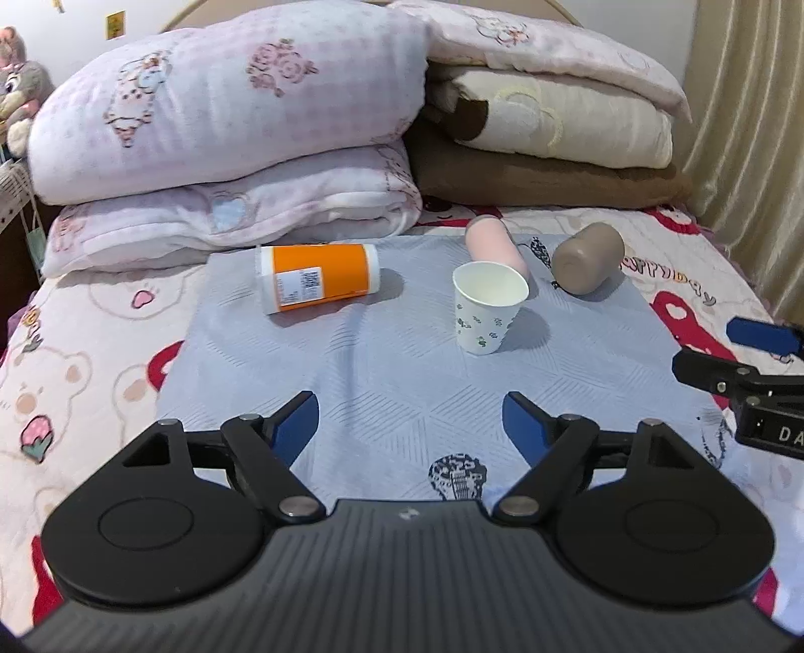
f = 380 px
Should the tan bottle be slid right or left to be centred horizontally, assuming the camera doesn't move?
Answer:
Left.
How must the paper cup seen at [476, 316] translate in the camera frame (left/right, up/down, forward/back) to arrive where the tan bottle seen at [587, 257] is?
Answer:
Right by 0.160 metres, up by 0.072 metres, forward by 0.073 metres.
